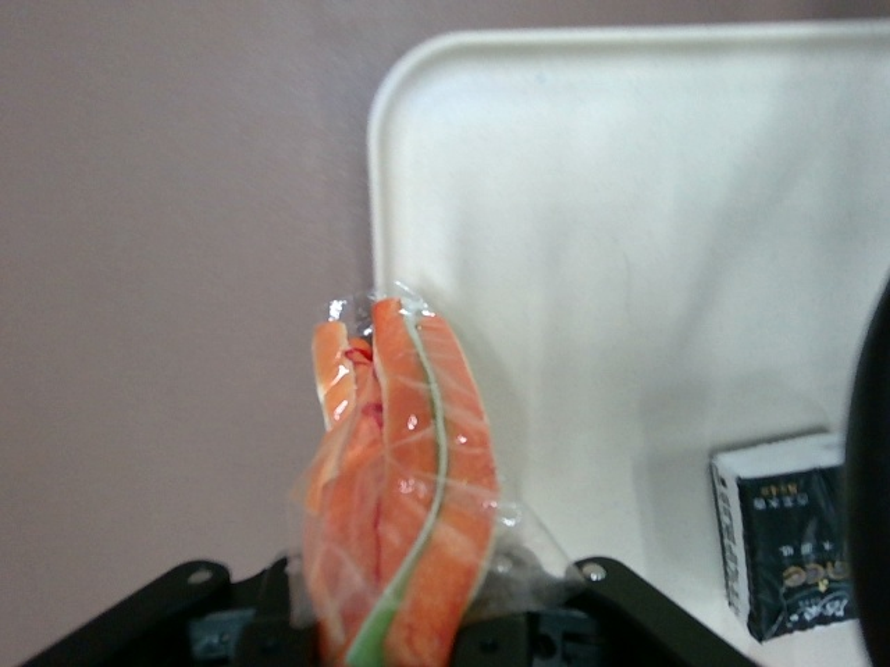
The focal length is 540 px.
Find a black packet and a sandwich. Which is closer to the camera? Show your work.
Black packet: pixel (778, 535), depth ≈ 19.0 cm
Sandwich: pixel (401, 473), depth ≈ 11.1 cm
Depths: 11.1 < 19.0
Closer: sandwich
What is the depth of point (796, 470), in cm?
18.7
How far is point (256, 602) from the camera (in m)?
0.095
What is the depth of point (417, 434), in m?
0.118
